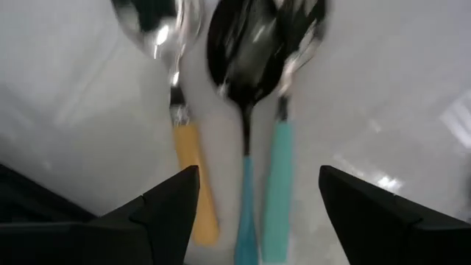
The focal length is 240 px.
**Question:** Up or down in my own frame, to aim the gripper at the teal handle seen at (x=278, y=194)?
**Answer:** down

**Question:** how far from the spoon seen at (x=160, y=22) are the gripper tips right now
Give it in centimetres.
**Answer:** 10.1 cm

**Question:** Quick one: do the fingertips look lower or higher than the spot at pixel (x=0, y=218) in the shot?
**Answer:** higher

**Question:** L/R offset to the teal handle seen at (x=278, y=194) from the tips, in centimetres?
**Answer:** right by 2.0 cm

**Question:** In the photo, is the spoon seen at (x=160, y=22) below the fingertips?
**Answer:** no

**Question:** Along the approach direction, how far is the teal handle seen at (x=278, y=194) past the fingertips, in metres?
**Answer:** 0.054 m

